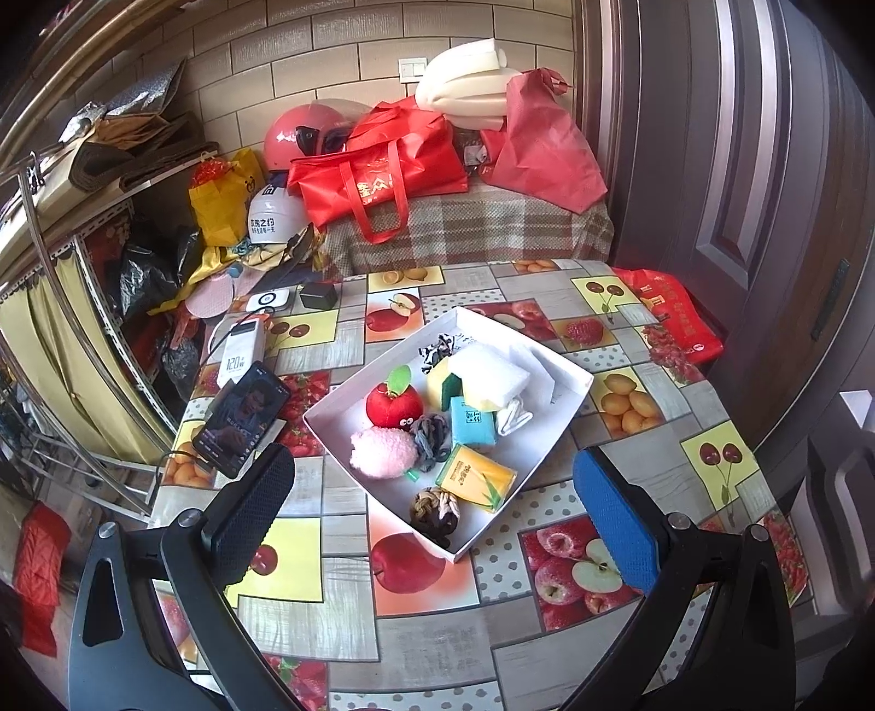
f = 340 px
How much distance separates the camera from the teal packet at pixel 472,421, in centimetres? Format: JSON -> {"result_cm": 39.1}
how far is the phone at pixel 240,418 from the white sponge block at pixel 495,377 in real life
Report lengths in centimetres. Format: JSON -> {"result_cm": 32.8}
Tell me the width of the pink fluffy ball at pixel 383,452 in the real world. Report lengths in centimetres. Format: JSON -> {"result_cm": 7.5}
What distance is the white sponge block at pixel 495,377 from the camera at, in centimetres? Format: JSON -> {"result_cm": 37.6}
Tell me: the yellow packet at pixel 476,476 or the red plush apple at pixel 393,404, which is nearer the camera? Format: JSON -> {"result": "yellow packet"}
